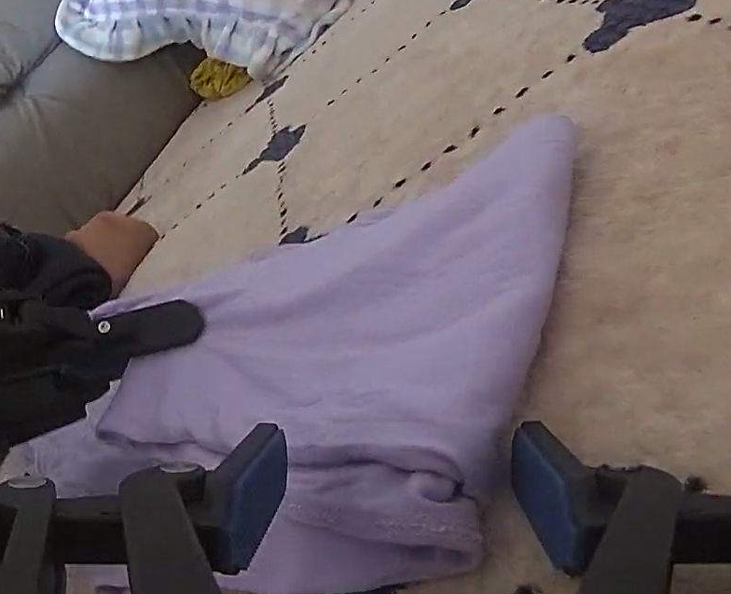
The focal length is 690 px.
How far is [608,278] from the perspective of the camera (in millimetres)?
185

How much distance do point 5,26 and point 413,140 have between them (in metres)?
0.78

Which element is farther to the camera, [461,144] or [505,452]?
[461,144]

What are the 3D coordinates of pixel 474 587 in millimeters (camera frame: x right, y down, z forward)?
(23, 65, 143)

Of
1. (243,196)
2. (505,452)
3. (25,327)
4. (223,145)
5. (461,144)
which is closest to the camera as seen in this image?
(505,452)

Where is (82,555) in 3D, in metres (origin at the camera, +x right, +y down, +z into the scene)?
(-0.039, 0.036, 0.086)

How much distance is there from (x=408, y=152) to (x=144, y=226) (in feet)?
1.02

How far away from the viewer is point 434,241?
8.23 inches

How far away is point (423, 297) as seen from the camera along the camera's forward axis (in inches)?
7.73

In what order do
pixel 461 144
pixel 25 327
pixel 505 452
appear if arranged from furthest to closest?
pixel 461 144 → pixel 25 327 → pixel 505 452

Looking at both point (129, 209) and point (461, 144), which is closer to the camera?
point (461, 144)

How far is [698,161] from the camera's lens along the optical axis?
0.19 metres

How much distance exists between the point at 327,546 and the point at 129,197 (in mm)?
782

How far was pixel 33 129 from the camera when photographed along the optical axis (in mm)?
812

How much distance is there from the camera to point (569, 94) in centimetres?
26.9

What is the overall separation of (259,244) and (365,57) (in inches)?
9.39

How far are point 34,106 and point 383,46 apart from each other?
1.794 feet

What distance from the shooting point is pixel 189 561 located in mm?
71

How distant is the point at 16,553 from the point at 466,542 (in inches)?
3.81

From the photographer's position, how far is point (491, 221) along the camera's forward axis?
200 millimetres

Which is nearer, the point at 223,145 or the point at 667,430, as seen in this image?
the point at 667,430

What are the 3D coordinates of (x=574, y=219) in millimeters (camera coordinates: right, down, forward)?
(66, -24, 211)

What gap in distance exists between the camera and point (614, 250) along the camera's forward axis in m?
0.19
